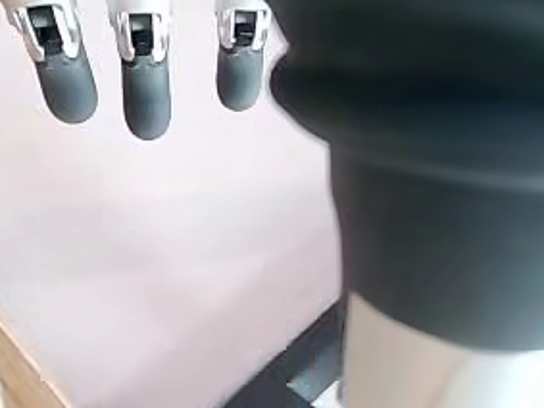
Operator: in the picture how much farther away the point at x=154, y=33 is than the point at x=504, y=187
[A] 8.3 cm [B] 4.8 cm [C] 2.8 cm
Robot: A
Operator: Let me know the depth of the point at x=535, y=366.
[A] 6.5 cm [B] 3.1 cm [C] 13.5 cm
Robot: A
Operator: Where along the depth axis is the point at x=396, y=314, counting from the camera?
[A] 6.6 cm [B] 9.8 cm
Robot: A
Operator: Estimate the camera's range to the point at x=498, y=387.
[A] 6.5 cm [B] 1.4 cm [C] 13.8 cm [D] 3.1 cm
Robot: A
Operator: I'd like the distance from the camera to the point at x=458, y=401.
[A] 11.8 cm [B] 6.6 cm [C] 3.7 cm
Robot: B
Operator: How far away does the point at x=395, y=364 sit from the point where this was shot?
[A] 12.5 cm [B] 6.8 cm
Robot: B
